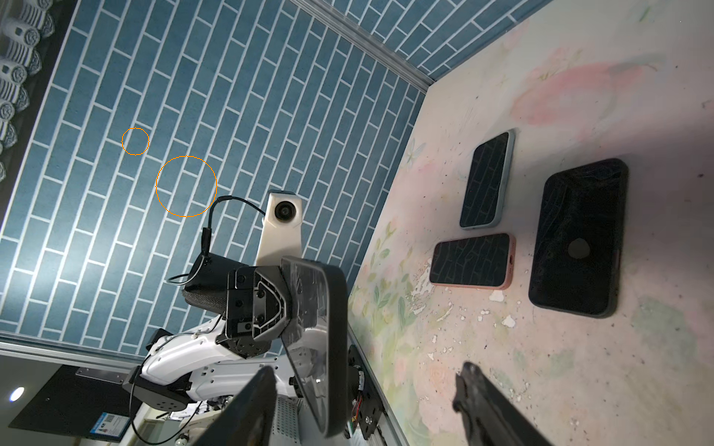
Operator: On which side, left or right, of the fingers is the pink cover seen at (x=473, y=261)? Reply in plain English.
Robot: Right, judging by the image.
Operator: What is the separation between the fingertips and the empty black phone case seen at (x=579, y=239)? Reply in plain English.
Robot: Estimated at 28.3 centimeters.
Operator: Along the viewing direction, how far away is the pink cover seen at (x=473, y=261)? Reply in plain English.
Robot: Roughly 37.1 centimeters.
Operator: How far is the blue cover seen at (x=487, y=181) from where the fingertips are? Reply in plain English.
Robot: 38.6 centimeters away.
